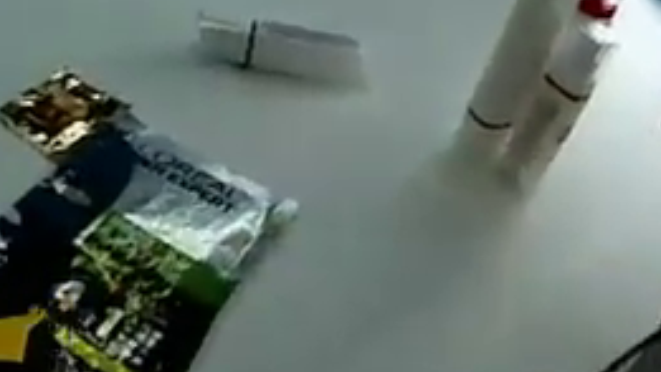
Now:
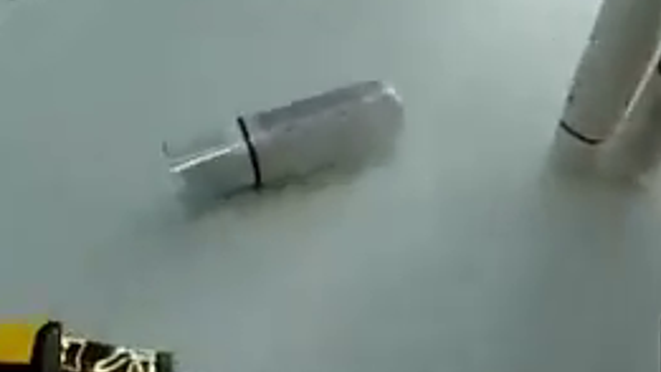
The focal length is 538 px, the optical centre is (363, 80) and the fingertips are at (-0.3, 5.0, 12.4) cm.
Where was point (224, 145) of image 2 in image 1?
[237, 27]
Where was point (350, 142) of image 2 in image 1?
[320, 68]
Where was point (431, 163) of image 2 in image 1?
[372, 105]
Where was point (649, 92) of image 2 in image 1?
[535, 95]
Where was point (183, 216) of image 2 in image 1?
[189, 62]
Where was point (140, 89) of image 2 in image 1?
out of view
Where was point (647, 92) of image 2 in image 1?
[535, 93]
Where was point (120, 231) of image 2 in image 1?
[144, 48]
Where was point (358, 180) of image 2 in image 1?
[316, 93]
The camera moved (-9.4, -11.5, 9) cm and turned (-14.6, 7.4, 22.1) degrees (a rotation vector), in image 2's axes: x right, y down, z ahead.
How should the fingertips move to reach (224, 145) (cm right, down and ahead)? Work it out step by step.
Match in image 1: (237, 27)
Lens distortion: small
Without the rotation = (237, 27) rotated by (14.6, -7.4, -22.1) degrees = (115, -48)
Disparity in y = -48 − 145 = -193 px
Pixels from centre = -48 − 80 = -128 px
Depth = (focal length × move down − pixels from centre × move ahead) / disparity = (538 × (-11.5) − (-128) × 9) / (-193) = (-6187 − (-1152)) / (-193) = -5035 / (-193) = 26.1 cm
Right of the camera ≈ -7.0 cm
Down from the camera ≈ 3.2 cm
Offset = (right, down, depth) − fingertips = (-7.0, 3.2, 26.1) − (-0.3, 5.0, 12.4) = (-6.7, -1.8, 13.7) cm
Is that point where the fingertips would close? no
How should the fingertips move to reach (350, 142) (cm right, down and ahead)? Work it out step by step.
Match in image 1: (320, 68)
Lens distortion: small
Without the rotation = (320, 68) rotated by (14.6, -7.4, -22.1) degrees = (219, -39)
Disparity in y = -39 − 142 = -181 px
Pixels from centre = -39 − 80 = -119 px
Depth = (focal length × move down − pixels from centre × move ahead) / disparity = (538 × (-11.5) − (-119) × 9) / (-181) = (-6187 − (-1071)) / (-181) = -5116 / (-181) = 28.3 cm
Right of the camera = (x − centre x) × depth / focal length = (350 − 363) × 28.3 / 538 = -0.7 cm
Down from the camera = (y − centre y) × depth / focal length = (142 − 80) × 28.3 / 538 = 3.3 cm
Offset = (right, down, depth) − fingertips = (-0.7, 3.3, 28.3) − (-0.3, 5.0, 12.4) = (-0.4, -1.7, 15.9) cm
Is that point where the fingertips would close? no
